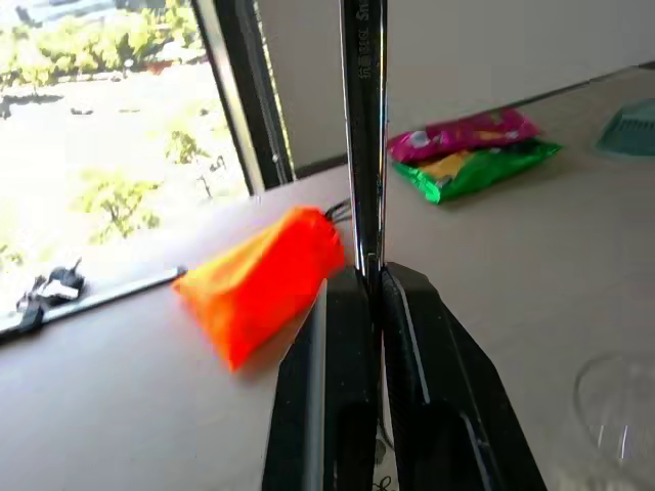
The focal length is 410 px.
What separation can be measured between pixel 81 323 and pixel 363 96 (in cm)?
44.1

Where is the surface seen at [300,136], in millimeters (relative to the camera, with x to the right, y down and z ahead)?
(-54, -206, 755)

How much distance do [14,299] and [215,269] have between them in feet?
0.822

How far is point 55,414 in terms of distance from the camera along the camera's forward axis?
0.332 meters

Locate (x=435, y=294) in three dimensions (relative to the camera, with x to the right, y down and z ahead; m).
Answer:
(0.021, 0.009, 0.079)

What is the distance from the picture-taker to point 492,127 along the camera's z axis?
54.9 centimetres

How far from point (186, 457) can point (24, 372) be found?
0.207m

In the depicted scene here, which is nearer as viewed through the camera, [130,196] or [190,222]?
[190,222]

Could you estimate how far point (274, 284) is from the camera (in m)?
0.370

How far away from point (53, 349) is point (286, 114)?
0.519 metres

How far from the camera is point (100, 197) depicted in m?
1.066

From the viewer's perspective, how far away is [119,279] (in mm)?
464

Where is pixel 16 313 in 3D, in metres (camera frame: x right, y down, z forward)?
(-0.337, 0.073, 0.428)

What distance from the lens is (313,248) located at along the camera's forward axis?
0.392 m

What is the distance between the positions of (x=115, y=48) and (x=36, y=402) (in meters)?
0.868

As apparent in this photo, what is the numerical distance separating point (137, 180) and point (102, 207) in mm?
120

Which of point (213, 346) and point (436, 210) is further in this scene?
point (436, 210)

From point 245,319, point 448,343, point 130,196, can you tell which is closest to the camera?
point 448,343

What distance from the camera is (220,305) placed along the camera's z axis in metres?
0.367

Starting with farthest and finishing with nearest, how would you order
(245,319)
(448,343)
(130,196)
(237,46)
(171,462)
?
(130,196), (237,46), (245,319), (171,462), (448,343)

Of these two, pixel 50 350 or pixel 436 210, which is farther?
pixel 436 210

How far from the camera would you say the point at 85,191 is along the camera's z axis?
1048 mm

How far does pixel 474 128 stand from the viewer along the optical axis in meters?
0.551
